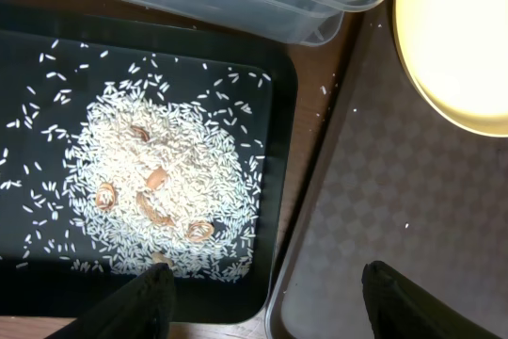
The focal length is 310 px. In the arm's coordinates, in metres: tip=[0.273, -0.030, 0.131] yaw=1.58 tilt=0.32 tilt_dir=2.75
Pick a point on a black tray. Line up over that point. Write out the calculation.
Black tray: pixel (45, 291)
Where the gripper would land: (241, 185)
Offset right in the image ≈ -0.144 m
Offset up in the image ≈ -0.076 m
Image right, in the arm's axes = (cos(yaw), sin(yaw)) = (cos(1.58), sin(1.58)) = (-0.009, 1.000)
Image up, in the arm's axes = (-sin(yaw), cos(yaw)) = (-1.000, -0.009)
Move = offset right * image right + offset up * image up = -0.144 * (-0.009, 1.000) + (-0.076) * (-1.000, -0.009) = (0.077, -0.143) m
New position = tip + move = (0.273, -0.030) + (0.077, -0.143) = (0.350, -0.173) m
Length of the move = sqrt(0.077^2 + (-0.143)^2) = 0.162 m
Lined up already (within 0.02 m)? 0.162 >= 0.02, so no
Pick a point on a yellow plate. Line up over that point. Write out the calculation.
Yellow plate: pixel (483, 52)
Where the gripper would land: (241, 185)
Offset right in the image ≈ 0.183 m
Offset up in the image ≈ 0.101 m
Image right, in the arm's axes = (cos(yaw), sin(yaw)) = (cos(1.58), sin(1.58)) = (-0.009, 1.000)
Image up, in the arm's axes = (-sin(yaw), cos(yaw)) = (-1.000, -0.009)
Move = offset right * image right + offset up * image up = 0.183 * (-0.009, 1.000) + 0.101 * (-1.000, -0.009) = (-0.103, 0.182) m
New position = tip + move = (0.273, -0.030) + (-0.103, 0.182) = (0.170, 0.152) m
Length of the move = sqrt((-0.103)^2 + 0.182^2) = 0.209 m
Lined up already (within 0.02 m)? 0.209 >= 0.02, so no
